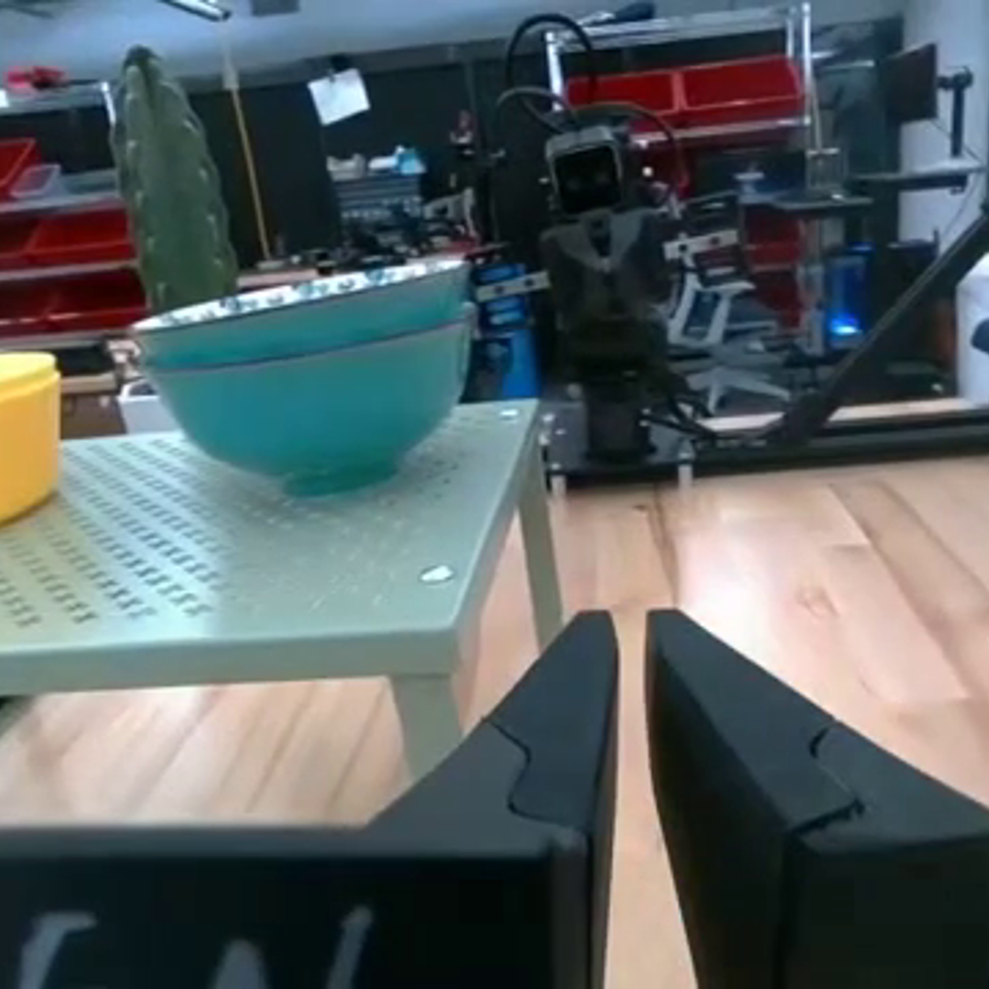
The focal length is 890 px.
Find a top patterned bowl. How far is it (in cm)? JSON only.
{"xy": [342, 311], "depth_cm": 26.3}
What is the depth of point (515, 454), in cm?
33.0
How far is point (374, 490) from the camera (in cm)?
30.9
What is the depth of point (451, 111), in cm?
486.9
